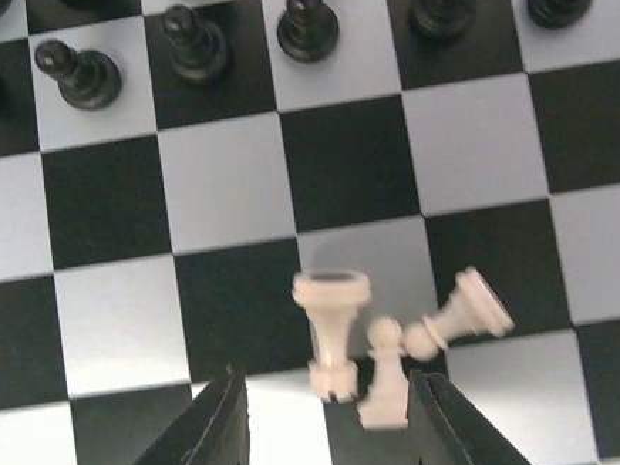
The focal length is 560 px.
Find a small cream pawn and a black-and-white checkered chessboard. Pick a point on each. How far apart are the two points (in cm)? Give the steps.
Small cream pawn: at (381, 410), depth: about 12.3 cm
Black-and-white checkered chessboard: at (68, 263), depth: about 14.1 cm
Offset across the image: about 8.3 cm
Depth offset = 14.1 - 12.3 = 1.8 cm
Total distance = sqrt(offset across the image^2 + depth offset^2) = sqrt(8.3^2 + 1.8^2) = 8.5 cm
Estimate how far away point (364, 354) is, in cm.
13.5
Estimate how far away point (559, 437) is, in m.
0.132
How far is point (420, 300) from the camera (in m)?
0.136
